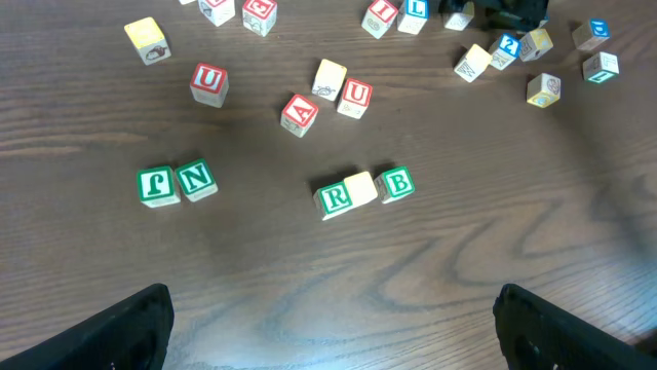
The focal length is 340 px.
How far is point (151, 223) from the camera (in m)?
0.326
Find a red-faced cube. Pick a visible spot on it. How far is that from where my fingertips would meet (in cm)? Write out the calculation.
Where the fingertips would meet: pixel (327, 303), depth ≈ 9.5 cm
Red-faced cube: pixel (208, 85), depth ≈ 34.1 cm
Forward = object depth - fingertip depth = 34.1 - 9.5 = 24.6 cm
Right of the fingertips ≈ -12.4 cm
Down from the fingertips ≈ -13.6 cm
Distance = sqrt(forward^2 + right^2 + down^2) = sqrt(24.6^2 + (-12.4)^2 + (-13.6)^2) = 30.7 cm
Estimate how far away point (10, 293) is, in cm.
28.8
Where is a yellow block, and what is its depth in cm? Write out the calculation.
Position in the image: (145, 32)
Opposite edges: (130, 38), (158, 27)
Apparent span = sqrt((158 - 130)^2 + (38 - 27)^2) = 30 px
Real span ≈ 3.0 cm
Distance from the camera = focal length * real span / apparent span = 340 * 3.0 / 30 = 34.0 cm
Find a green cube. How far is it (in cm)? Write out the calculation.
Position in the image: (197, 181)
Opposite edges: (188, 163), (204, 197)
Apparent span = sqrt((204 - 188)^2 + (197 - 163)^2) = 38 px
Real span ≈ 3.6 cm
Distance from the camera = focal length * real span / apparent span = 340 * 3.6 / 38 = 32.2 cm
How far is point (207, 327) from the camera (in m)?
0.314
